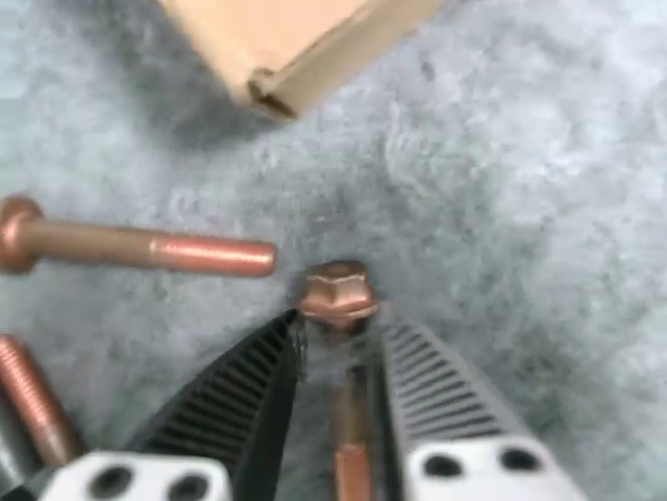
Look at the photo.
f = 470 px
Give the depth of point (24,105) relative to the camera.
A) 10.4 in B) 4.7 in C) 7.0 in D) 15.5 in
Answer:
B)
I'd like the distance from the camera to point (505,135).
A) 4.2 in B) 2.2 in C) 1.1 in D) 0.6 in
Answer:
A)
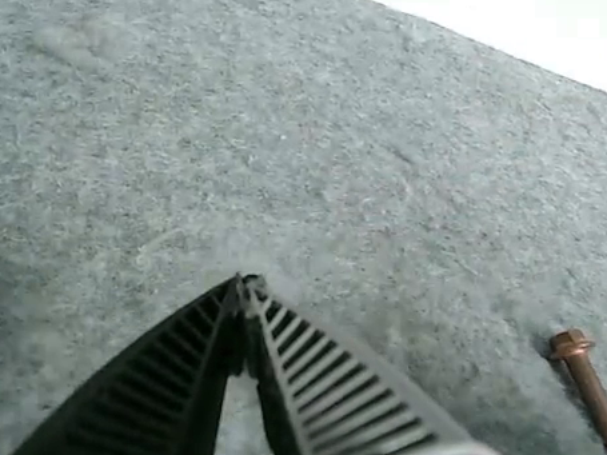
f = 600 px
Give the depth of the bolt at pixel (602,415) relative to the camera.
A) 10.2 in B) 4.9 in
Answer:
A)
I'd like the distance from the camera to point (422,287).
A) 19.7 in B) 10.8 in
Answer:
B)
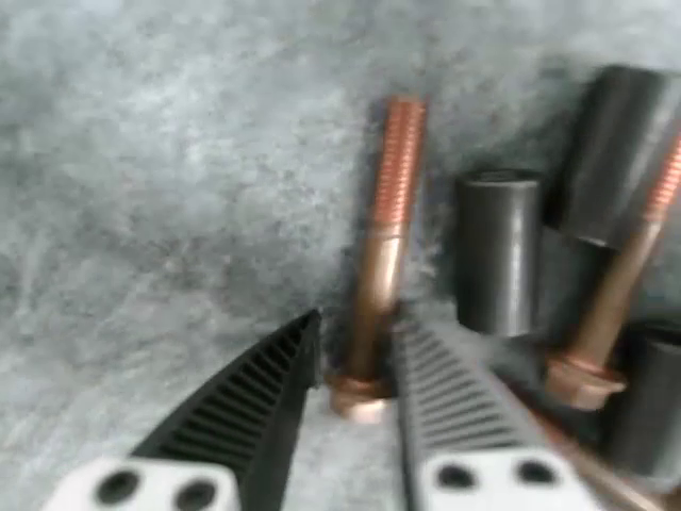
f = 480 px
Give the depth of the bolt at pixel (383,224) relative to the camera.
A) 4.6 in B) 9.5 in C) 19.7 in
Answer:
A)
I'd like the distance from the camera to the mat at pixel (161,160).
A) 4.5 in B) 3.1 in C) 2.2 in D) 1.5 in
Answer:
A)
